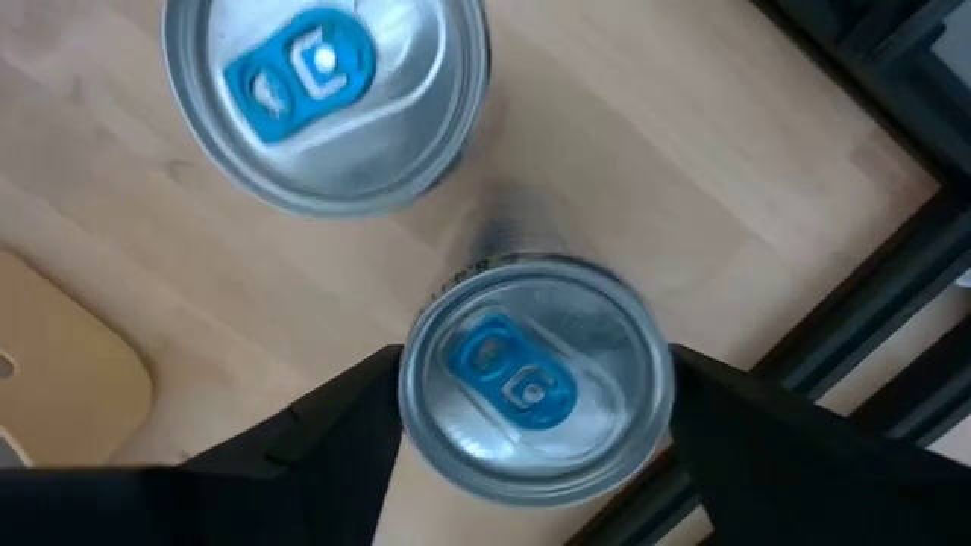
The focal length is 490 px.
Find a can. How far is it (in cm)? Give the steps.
Location: (328, 90)
Endpoints: (181, 108), (480, 108)
Apparent size = 480 - 181 = 299 px
True size ≈ 4.8 cm
Depth = focal length × true size / apparent size = 490 × 4.8 / 299 = 7.9 cm
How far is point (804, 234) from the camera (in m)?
0.210
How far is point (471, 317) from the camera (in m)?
0.090
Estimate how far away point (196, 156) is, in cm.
21.3
